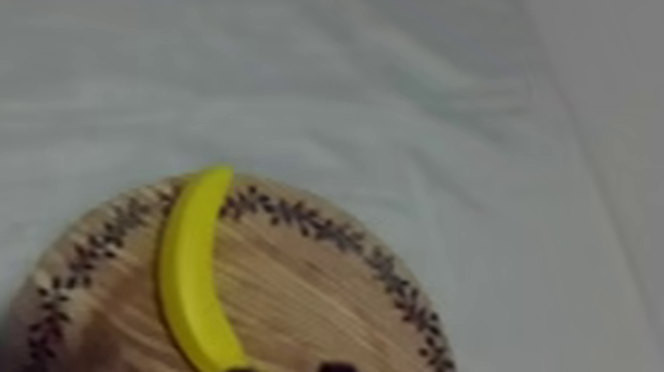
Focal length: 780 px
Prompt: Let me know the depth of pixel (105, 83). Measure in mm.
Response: 517 millimetres

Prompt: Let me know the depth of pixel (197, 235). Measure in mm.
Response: 462 millimetres

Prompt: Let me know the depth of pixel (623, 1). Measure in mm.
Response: 653 millimetres

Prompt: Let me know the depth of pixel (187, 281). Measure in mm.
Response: 448 millimetres

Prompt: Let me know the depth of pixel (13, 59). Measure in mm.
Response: 495 millimetres

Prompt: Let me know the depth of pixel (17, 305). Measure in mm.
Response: 429 millimetres

